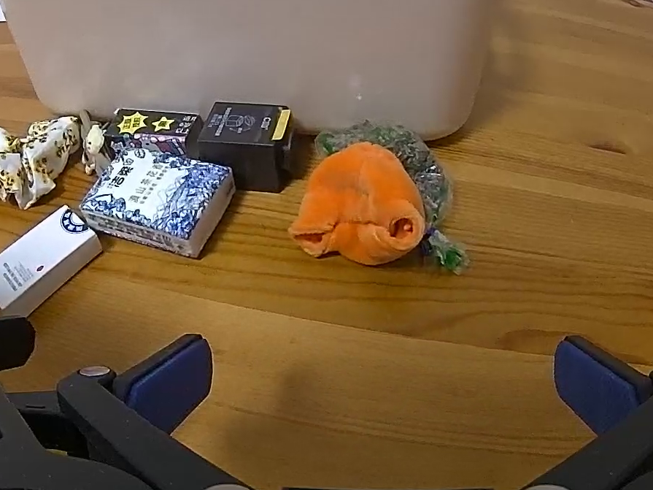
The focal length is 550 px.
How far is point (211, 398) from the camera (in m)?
0.198
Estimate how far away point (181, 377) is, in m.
0.114
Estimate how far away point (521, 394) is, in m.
0.209
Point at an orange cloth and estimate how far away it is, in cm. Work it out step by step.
Position in the image: (363, 204)
Opposite edges: (345, 256), (389, 151)
Apparent span = sqrt((389 - 345)**2 + (256 - 151)**2) = 114 px
True span ~ 5.1 cm
Distance = focal length * true span / apparent span = 550 * 5.1 / 114 = 24.6 cm
